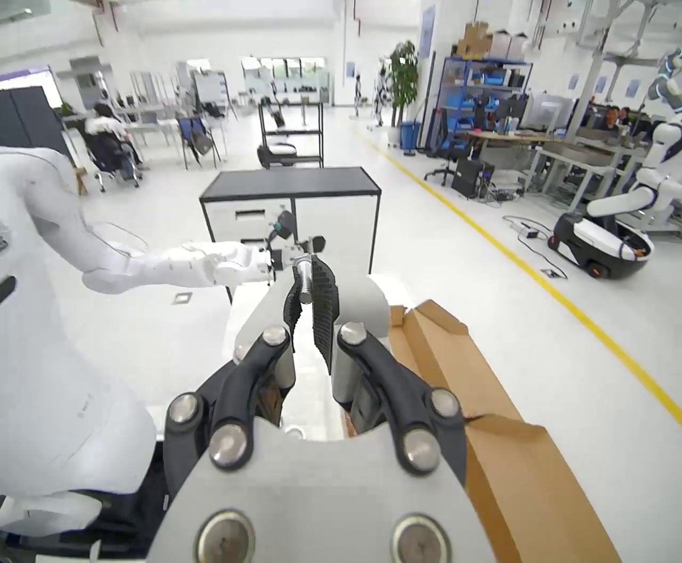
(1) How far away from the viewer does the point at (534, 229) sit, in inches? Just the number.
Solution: 103.2
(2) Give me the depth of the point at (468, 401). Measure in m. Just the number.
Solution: 0.532
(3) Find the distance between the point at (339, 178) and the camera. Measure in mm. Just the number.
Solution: 1174
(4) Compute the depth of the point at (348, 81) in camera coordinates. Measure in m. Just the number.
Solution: 5.535
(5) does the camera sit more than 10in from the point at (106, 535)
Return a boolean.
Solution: True
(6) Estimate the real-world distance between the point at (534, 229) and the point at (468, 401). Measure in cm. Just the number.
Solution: 292.5
